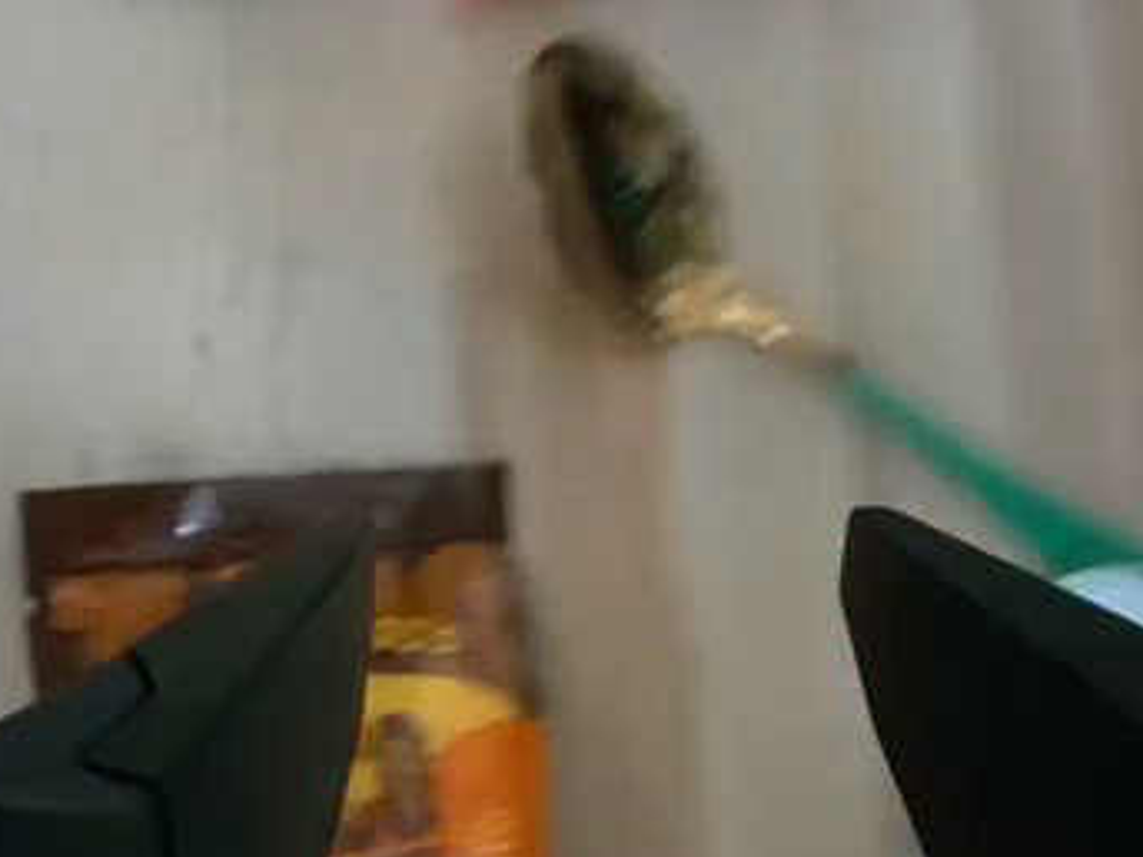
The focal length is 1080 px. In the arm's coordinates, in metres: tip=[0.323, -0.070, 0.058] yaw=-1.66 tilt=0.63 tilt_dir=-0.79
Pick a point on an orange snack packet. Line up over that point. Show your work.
Orange snack packet: at (490, 795)
Spot straight below the gripper: (387, 528)
Error right in the image ≈ 0.013 m
Error up in the image ≈ -0.041 m
Image right, in the arm's axes = (cos(yaw), sin(yaw)) = (cos(-1.66), sin(-1.66)) = (-0.089, -0.996)
Image up, in the arm's axes = (-sin(yaw), cos(yaw)) = (0.996, -0.089)
Move = error right × image right + error up × image up = 0.013 × (-0.089, -0.996) + (-0.041) × (0.996, -0.089) = (-0.042, -0.009) m
New position = tip + move = (0.323, -0.070) + (-0.042, -0.009) = (0.281, -0.079) m
Length of the move = √((-0.042)² + (-0.009)²) = 0.043 m
Lined up before moving (within 0.02 m)? 0.043 ≥ 0.02, so no
